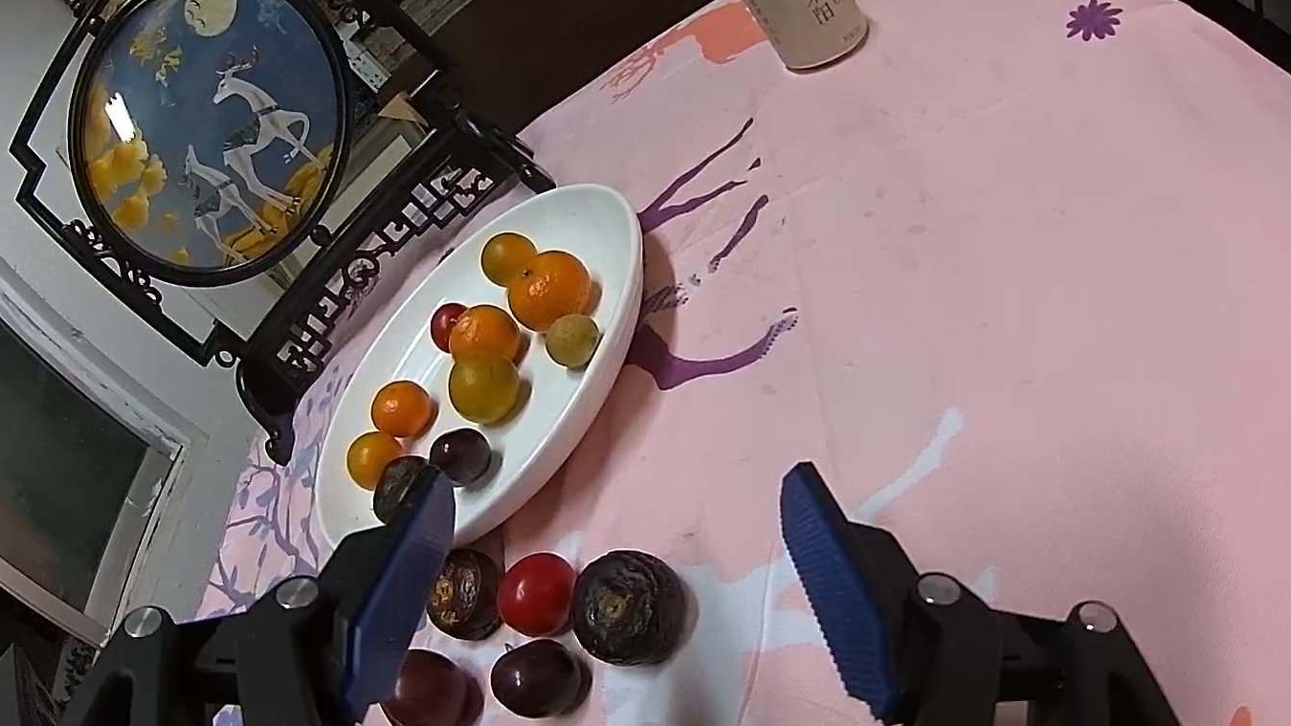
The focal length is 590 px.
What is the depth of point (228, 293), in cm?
134.4
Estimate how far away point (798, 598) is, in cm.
15.8
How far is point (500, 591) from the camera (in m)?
0.203
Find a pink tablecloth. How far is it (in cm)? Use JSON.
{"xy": [1012, 272], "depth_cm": 17.0}
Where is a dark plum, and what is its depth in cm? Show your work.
Pixel: (461, 453)
Edge pixels: (441, 435), (485, 474)
Apparent size = √((485 − 441)² + (474 − 435)²) = 59 px
Physical size ≈ 2.8 cm
Depth = focal length × physical size ÷ apparent size = 590 × 2.8 ÷ 59 = 28.0 cm
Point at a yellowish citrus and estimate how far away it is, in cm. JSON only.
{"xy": [484, 388], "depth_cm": 28.5}
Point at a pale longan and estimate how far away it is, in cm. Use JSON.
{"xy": [572, 340], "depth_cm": 27.5}
